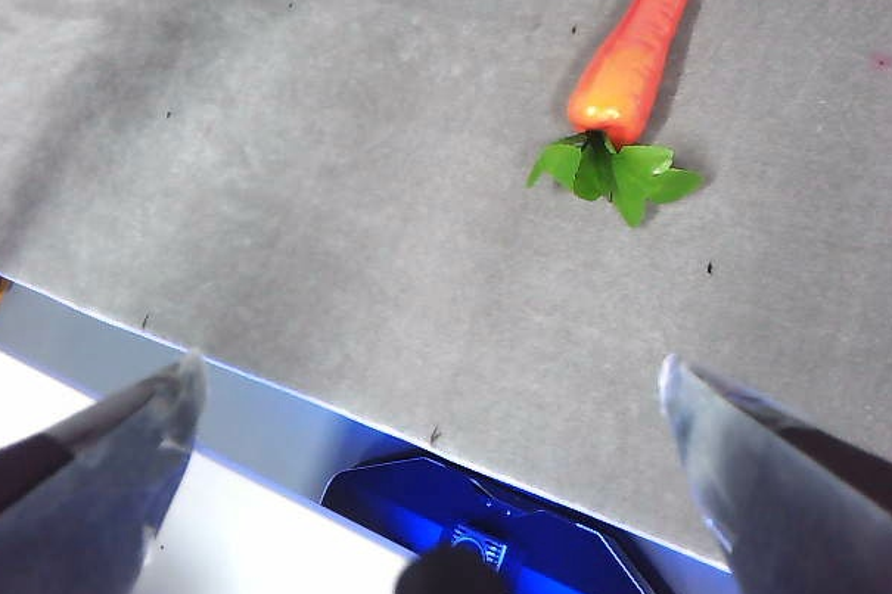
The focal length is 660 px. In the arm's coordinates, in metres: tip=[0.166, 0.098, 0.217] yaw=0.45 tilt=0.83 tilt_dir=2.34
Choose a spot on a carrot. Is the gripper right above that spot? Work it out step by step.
Carrot: at (636, 42)
Going straight down, the gripper lands at: (580, 468)
Error right in the picture ≈ 0.050 m
Error up in the picture ≈ 0.212 m
Picture right, in the arm's axes = (cos(yaw), sin(yaw)) = (cos(0.45), sin(0.45)) = (0.900, 0.435)
Picture up, in the arm's axes = (-sin(yaw), cos(yaw)) = (-0.435, 0.900)
Move = error right · picture right + error up · picture up = 0.050 · (0.900, 0.435) + 0.212 · (-0.435, 0.900) = (-0.047, 0.213) m
New position = tip + move = (0.166, 0.098) + (-0.047, 0.213) = (0.119, 0.311) m
Length of the move = √((-0.047)² + 0.213²) = 0.218 m
Lined up (within 0.02 m)? 0.218 ≥ 0.02, so no
